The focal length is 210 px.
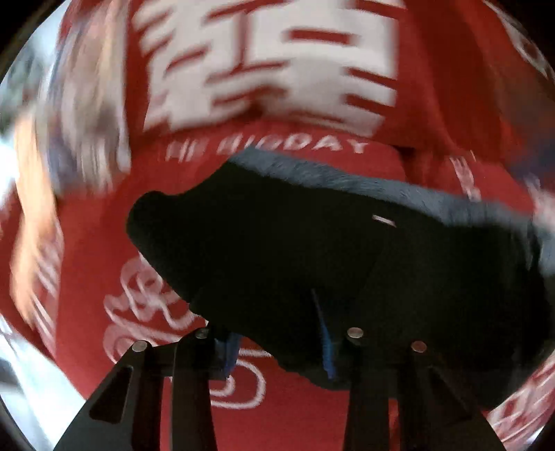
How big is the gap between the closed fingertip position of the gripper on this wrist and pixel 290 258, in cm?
2.3

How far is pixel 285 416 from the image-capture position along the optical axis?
0.381 feet

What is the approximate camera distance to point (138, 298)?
0.161 m

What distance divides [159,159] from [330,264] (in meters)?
0.268

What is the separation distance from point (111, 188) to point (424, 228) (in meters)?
0.399

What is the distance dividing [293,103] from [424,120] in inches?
6.73

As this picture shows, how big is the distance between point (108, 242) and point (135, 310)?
10.3cm

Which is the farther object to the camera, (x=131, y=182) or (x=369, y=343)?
(x=131, y=182)

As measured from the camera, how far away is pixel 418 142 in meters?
0.242

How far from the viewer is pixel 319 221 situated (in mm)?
155

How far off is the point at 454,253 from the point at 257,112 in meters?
0.295

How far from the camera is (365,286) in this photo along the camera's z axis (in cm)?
13.5

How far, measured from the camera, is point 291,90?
21.2 centimetres

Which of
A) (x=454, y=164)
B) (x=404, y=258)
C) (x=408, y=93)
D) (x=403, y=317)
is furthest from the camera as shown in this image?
(x=454, y=164)

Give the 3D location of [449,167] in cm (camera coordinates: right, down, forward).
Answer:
(24.7, -10.0, 23.0)

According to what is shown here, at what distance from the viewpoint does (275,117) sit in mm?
278

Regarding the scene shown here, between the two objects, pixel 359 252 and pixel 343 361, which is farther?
pixel 359 252

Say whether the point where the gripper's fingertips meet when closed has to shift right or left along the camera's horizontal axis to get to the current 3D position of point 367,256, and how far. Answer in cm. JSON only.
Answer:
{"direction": "right", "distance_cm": 6.3}

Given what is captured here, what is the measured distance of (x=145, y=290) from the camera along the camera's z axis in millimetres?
165

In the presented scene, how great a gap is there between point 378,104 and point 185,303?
11.38 inches

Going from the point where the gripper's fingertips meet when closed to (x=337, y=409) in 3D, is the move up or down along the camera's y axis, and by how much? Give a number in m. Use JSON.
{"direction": "down", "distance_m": 0.094}

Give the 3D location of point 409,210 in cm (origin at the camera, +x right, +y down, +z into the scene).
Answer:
(11.4, -2.3, 16.5)

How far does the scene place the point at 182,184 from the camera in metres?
0.228

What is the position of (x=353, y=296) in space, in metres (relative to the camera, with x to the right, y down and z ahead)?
(0.048, 0.040, 0.131)

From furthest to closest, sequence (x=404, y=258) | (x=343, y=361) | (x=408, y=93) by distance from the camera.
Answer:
1. (x=408, y=93)
2. (x=404, y=258)
3. (x=343, y=361)

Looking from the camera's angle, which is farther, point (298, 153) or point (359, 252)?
point (298, 153)

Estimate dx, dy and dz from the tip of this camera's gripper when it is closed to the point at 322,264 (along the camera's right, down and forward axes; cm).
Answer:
(2.8, -1.6, 0.9)
